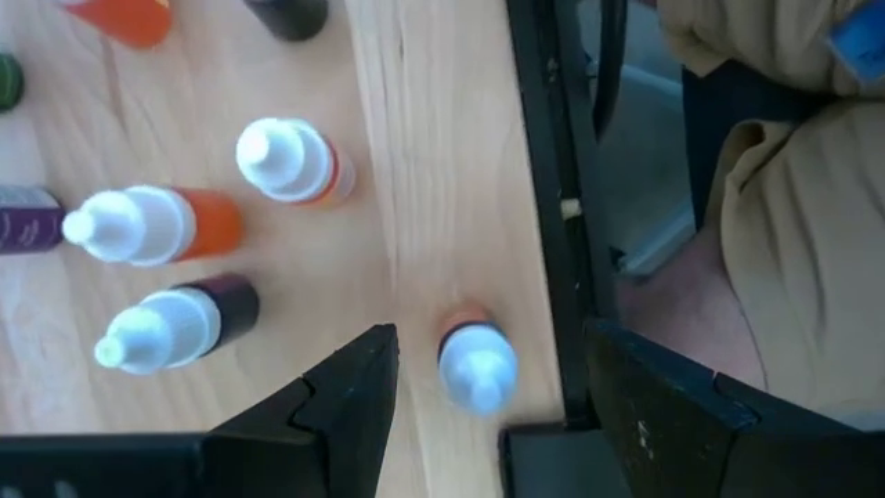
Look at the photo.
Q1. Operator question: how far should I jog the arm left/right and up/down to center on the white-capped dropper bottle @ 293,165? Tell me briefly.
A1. Move 3.9 cm to the left and 4.2 cm up.

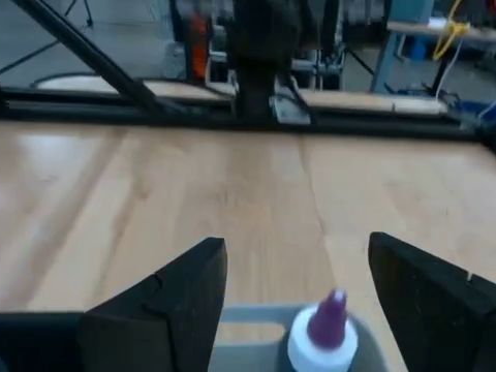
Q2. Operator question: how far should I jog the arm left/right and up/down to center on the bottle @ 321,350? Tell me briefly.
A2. Move 1.1 cm to the right and 5.0 cm down.

